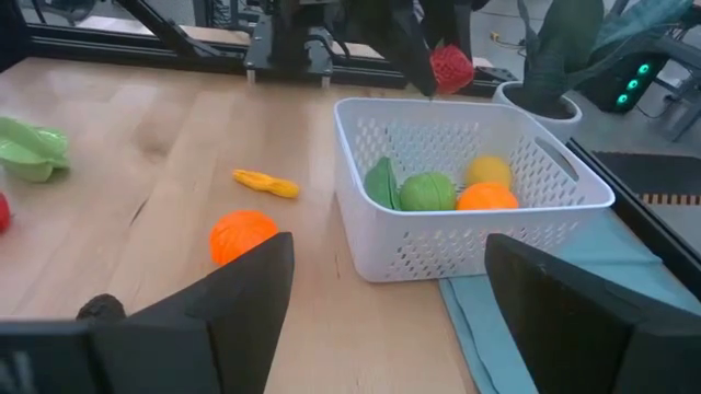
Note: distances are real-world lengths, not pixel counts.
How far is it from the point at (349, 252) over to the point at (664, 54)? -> approximately 343 cm
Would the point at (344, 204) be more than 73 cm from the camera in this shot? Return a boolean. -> false
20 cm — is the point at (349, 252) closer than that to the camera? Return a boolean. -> false
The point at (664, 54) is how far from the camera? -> approximately 259 cm
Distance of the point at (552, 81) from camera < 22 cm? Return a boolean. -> false
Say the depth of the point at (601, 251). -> approximately 34 cm
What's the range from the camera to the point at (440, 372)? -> approximately 23 cm
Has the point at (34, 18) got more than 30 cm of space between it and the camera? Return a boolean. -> true
